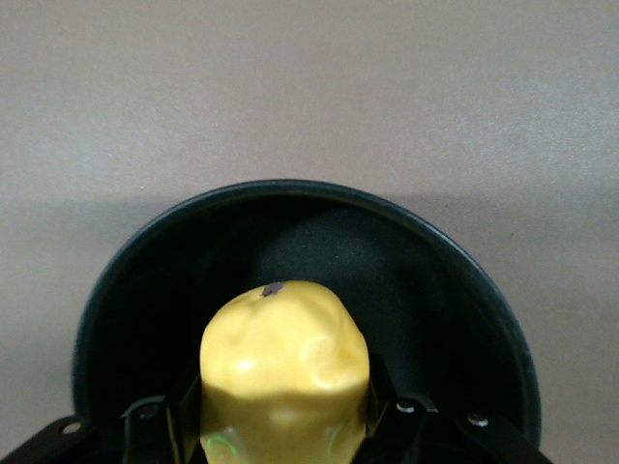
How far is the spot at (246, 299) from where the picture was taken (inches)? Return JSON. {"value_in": 5.5}
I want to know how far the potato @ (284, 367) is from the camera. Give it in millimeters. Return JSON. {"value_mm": 121}
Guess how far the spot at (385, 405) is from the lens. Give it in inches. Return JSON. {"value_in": 4.6}
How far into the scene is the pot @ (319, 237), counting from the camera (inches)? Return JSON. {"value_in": 8.2}
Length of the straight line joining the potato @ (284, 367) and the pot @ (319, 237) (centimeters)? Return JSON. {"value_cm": 9.7}
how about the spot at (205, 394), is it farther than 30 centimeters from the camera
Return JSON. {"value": false}
